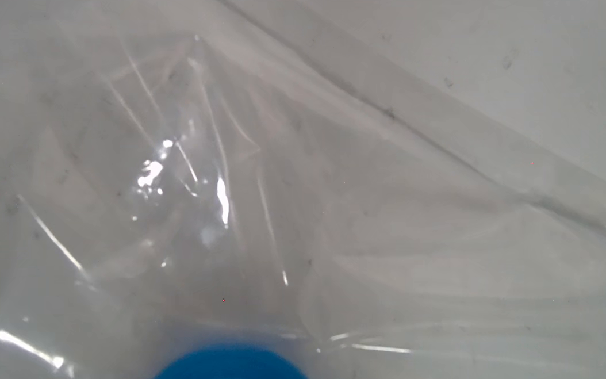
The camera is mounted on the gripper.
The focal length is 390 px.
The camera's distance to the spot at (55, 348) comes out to 86 millimetres.
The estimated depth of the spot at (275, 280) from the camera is 107 millimetres.
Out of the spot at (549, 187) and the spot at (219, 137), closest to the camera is the spot at (219, 137).
